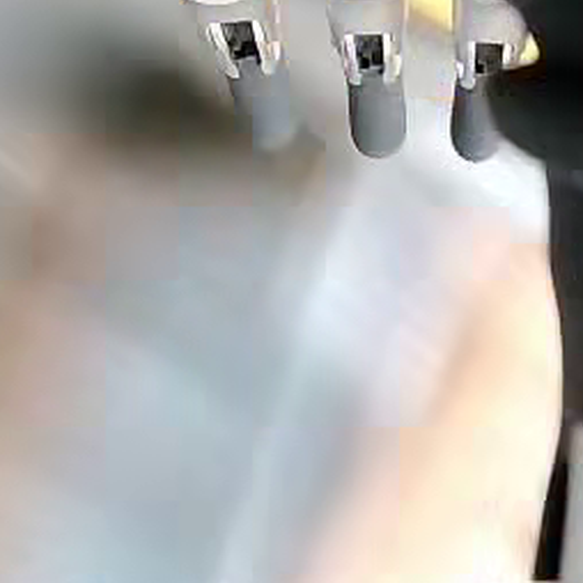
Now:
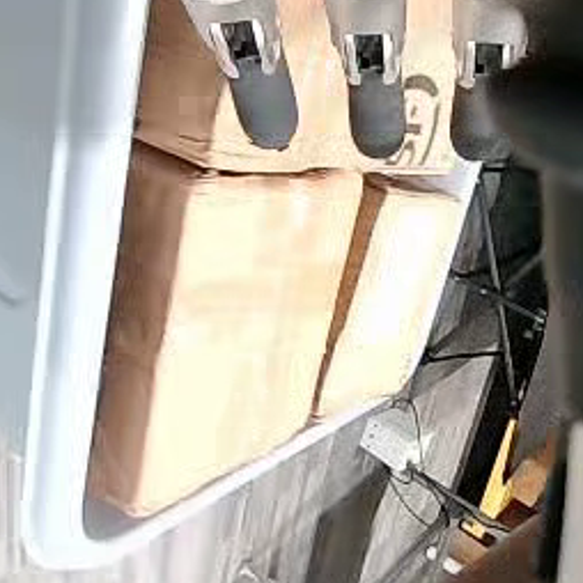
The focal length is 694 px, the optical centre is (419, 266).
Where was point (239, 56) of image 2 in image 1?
on the gripper
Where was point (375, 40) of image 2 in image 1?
on the gripper
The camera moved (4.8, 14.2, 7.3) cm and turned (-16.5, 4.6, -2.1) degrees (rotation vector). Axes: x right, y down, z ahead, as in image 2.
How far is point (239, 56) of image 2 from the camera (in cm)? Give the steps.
In image 1: it moves with the camera, so can't triangulate
Depth by eye ≈ 15.4 cm
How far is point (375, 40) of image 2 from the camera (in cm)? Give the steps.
In image 1: it moves with the camera, so can't triangulate
Depth by eye ≈ 15.4 cm
